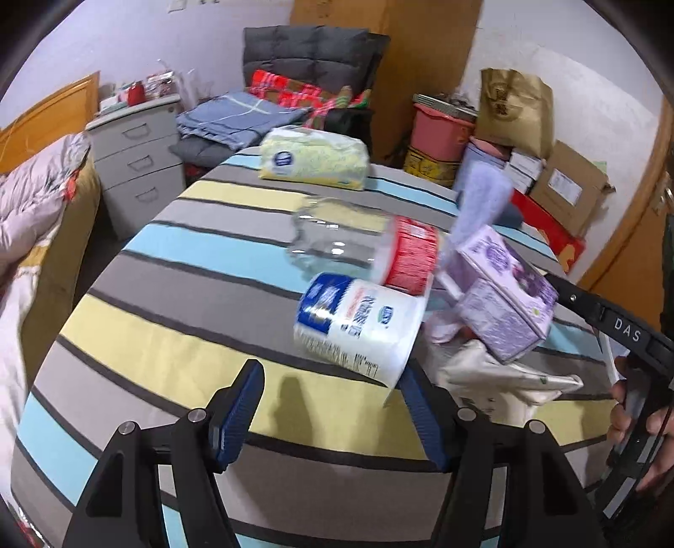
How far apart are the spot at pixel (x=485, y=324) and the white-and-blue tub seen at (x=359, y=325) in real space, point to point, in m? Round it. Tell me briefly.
I'd say 0.07 m.
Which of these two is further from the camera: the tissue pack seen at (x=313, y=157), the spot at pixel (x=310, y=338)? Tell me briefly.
The tissue pack seen at (x=313, y=157) is more distant.
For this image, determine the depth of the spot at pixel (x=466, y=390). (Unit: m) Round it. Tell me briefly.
About 0.14 m.
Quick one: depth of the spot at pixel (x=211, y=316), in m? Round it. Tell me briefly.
Close to 0.16 m.
